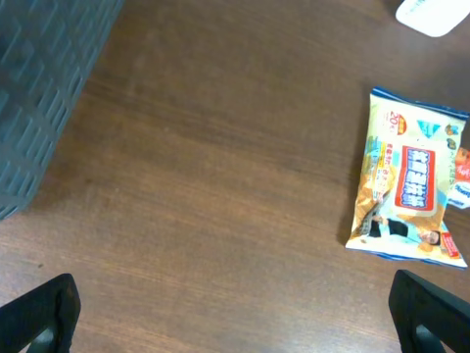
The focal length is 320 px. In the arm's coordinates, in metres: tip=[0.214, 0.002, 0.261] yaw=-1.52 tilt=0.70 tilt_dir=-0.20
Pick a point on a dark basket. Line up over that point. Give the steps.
Dark basket: pixel (11, 49)
Where the gripper would land: (184, 258)
Gap right in the image ≈ -0.116 m
Gap up in the image ≈ 0.125 m
Image right, in the arm's axes = (cos(yaw), sin(yaw)) = (cos(-1.52), sin(-1.52)) = (0.051, -0.999)
Image up, in the arm's axes = (-sin(yaw), cos(yaw)) = (0.999, 0.051)
Move = gap right × image right + gap up × image up = -0.116 × (0.051, -0.999) + 0.125 × (0.999, 0.051) = (0.119, 0.122) m
New position = tip + move = (0.214, 0.002) + (0.119, 0.122) = (0.333, 0.124) m
Length of the move = √(0.119² + 0.122²) = 0.170 m
Lined up before the move (within 0.02 m)? 0.170 ≥ 0.02, so no
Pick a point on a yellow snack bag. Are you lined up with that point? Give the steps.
Yellow snack bag: pixel (399, 230)
Where the gripper would land: (184, 258)
Gap right in the image ≈ 0.254 m
Gap up in the image ≈ 0.032 m
Image right, in the arm's axes = (cos(yaw), sin(yaw)) = (cos(-1.52), sin(-1.52)) = (0.051, -0.999)
Image up, in the arm's axes = (-sin(yaw), cos(yaw)) = (0.999, 0.051)
Move = gap right × image right + gap up × image up = 0.254 × (0.051, -0.999) + 0.032 × (0.999, 0.051) = (0.045, -0.252) m
New position = tip + move = (0.214, 0.002) + (0.045, -0.252) = (0.259, -0.250) m
Length of the move = √(0.045² + (-0.252)²) = 0.256 m
Lined up (within 0.02 m)? 0.256 ≥ 0.02, so no
